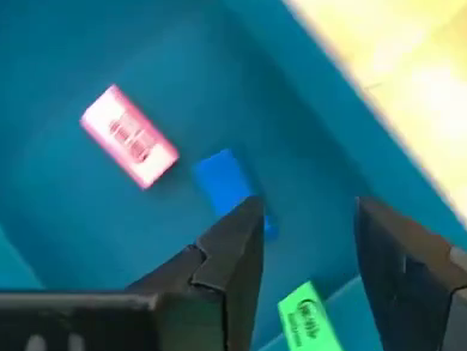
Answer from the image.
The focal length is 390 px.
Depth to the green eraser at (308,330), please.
Approximately 0.165 meters.
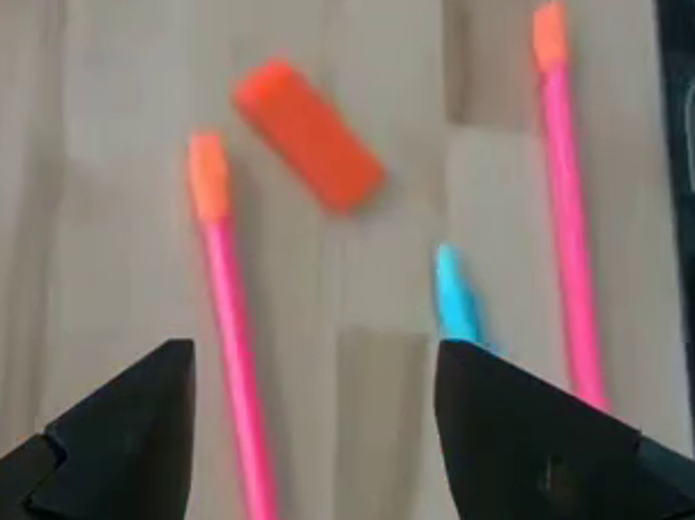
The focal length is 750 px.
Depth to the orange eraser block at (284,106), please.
Approximately 0.227 meters.
